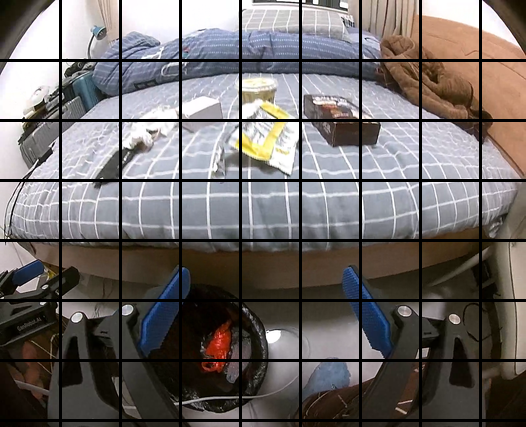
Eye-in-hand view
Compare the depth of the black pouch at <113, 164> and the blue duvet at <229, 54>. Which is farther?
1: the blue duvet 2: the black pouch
1: the blue duvet
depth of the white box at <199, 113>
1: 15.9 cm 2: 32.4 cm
2: 32.4 cm
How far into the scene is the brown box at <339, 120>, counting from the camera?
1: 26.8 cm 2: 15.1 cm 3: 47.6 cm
1: 26.8 cm
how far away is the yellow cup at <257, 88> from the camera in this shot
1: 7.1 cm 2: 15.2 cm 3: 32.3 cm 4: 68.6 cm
3: 32.3 cm
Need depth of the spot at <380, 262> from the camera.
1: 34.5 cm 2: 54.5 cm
1: 34.5 cm
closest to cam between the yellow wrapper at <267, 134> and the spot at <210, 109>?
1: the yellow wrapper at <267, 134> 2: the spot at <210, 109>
1: the yellow wrapper at <267, 134>
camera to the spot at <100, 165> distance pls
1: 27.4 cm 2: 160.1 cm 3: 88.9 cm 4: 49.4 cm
1: 27.4 cm
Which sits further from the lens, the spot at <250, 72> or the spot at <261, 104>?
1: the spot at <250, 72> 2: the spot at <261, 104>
1: the spot at <250, 72>
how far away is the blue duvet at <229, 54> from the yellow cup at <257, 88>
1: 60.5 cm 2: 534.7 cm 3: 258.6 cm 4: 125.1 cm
1: 60.5 cm
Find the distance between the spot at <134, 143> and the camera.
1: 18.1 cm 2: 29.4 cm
2: 29.4 cm
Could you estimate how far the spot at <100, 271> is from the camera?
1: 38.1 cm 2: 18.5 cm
1: 38.1 cm
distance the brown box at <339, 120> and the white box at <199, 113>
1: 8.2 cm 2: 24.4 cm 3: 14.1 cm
2: 24.4 cm
